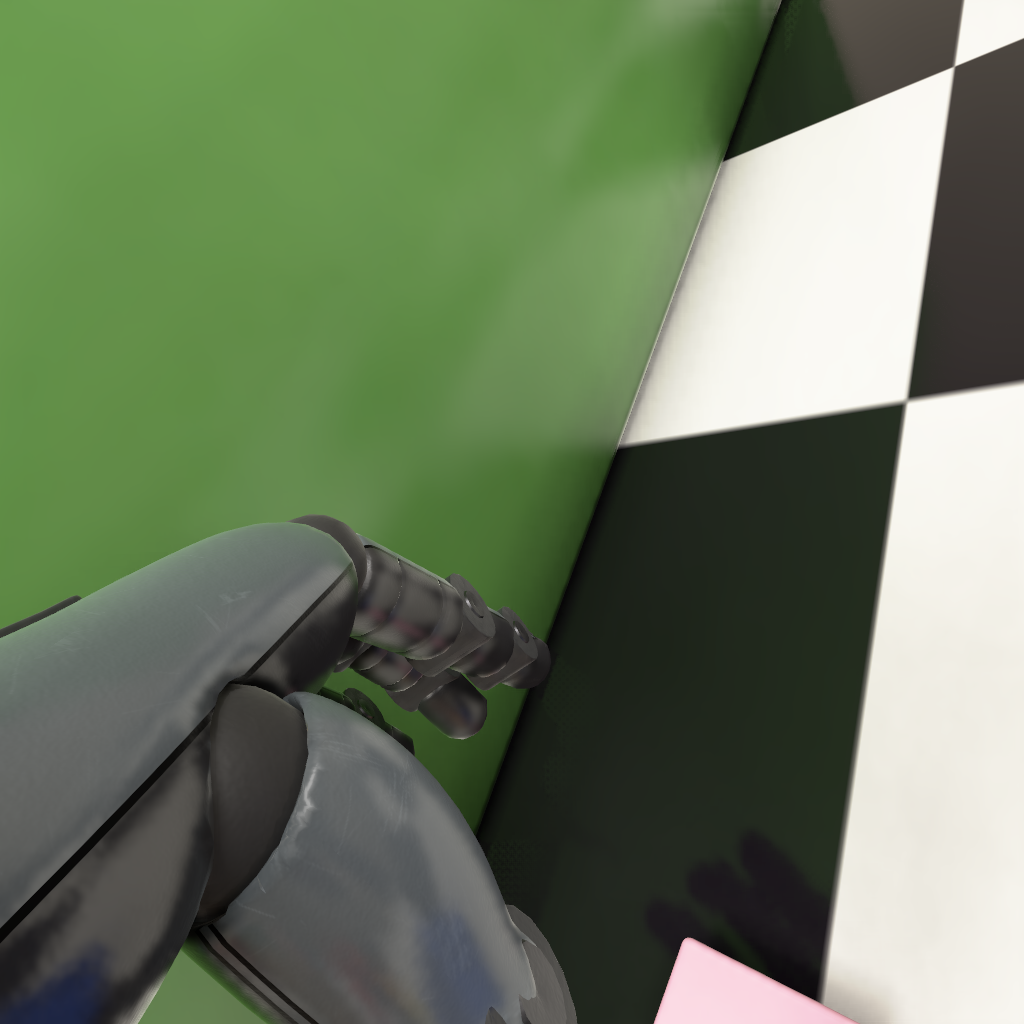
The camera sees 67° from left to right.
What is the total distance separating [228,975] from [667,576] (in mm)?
248

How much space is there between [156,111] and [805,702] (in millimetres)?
258

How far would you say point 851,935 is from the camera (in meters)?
0.199

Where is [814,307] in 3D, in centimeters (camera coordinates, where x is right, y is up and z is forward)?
(13.8, 9.3, 35.3)

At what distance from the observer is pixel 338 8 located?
266 millimetres

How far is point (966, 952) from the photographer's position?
18.3 centimetres

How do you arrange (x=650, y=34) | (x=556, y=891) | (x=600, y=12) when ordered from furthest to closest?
(x=650, y=34), (x=600, y=12), (x=556, y=891)

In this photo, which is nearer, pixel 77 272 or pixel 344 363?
pixel 77 272

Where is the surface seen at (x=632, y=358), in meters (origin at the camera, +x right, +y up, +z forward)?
(0.060, 0.077, 0.387)

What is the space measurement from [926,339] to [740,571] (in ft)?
0.389

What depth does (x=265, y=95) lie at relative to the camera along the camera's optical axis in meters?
0.242

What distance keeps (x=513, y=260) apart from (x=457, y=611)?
8.01 inches

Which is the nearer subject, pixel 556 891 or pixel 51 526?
pixel 51 526

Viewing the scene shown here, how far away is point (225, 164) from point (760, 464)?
0.221m

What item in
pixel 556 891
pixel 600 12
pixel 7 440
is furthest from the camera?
pixel 600 12

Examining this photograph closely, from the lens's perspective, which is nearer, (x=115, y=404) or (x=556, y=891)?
(x=115, y=404)

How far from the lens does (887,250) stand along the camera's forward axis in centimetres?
34.7

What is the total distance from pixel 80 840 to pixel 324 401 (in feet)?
0.661

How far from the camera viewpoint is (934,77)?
405 millimetres

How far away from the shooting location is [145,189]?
212 millimetres

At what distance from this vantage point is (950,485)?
0.259m

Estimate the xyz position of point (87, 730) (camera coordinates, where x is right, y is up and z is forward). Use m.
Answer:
(-0.036, -0.019, 0.066)

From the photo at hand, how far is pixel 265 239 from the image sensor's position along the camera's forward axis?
238mm
